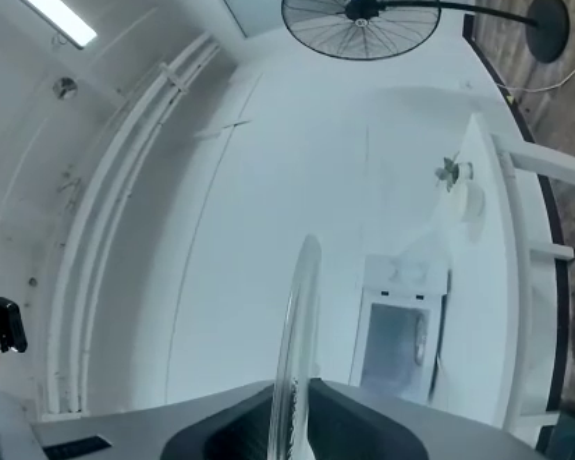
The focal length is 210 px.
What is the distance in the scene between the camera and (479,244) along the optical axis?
1.134 ft

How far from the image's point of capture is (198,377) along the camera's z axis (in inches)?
39.36

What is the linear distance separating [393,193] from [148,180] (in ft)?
6.464

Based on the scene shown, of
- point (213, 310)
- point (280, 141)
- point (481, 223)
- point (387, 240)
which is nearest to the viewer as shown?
point (481, 223)

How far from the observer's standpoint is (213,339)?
105.2cm

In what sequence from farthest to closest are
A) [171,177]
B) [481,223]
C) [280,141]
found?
[171,177], [280,141], [481,223]

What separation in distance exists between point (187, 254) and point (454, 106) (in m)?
2.042

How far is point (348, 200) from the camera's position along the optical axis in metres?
1.071

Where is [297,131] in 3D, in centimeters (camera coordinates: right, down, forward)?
(5.7, -67.8, 143.2)

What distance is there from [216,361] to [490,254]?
125.5 cm

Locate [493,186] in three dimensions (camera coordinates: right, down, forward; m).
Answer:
(0.390, -0.106, 0.303)

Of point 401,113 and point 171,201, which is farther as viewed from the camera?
point 171,201

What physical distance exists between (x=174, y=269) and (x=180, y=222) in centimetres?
36.2

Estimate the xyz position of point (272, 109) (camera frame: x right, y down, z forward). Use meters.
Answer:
(-0.136, -0.979, 1.662)

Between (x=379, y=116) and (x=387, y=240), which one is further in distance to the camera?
(x=379, y=116)

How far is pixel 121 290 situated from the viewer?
1538mm

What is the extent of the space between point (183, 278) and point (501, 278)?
1.523 m

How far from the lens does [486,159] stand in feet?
1.078

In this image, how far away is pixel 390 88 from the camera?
133.2 centimetres

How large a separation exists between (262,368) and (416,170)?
129.2 cm

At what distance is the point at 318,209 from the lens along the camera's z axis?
1.112 meters

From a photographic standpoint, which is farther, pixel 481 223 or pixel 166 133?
pixel 166 133

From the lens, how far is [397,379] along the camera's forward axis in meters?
0.554
